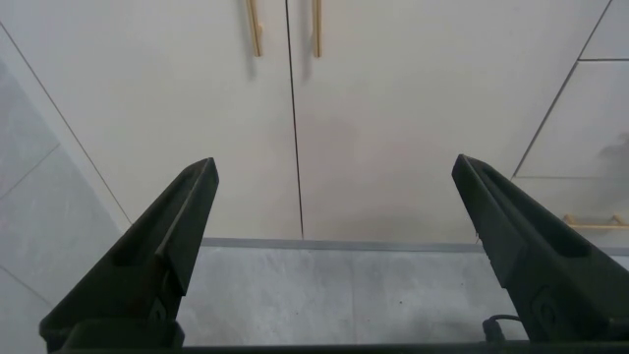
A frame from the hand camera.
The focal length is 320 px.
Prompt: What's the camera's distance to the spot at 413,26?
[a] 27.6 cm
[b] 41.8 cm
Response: [b] 41.8 cm

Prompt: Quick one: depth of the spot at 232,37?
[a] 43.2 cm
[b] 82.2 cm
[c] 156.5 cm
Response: [a] 43.2 cm

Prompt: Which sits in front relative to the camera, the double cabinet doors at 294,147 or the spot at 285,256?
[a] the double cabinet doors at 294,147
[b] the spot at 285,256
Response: [a] the double cabinet doors at 294,147

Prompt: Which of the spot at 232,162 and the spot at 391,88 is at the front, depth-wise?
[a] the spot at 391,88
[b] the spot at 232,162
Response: [a] the spot at 391,88

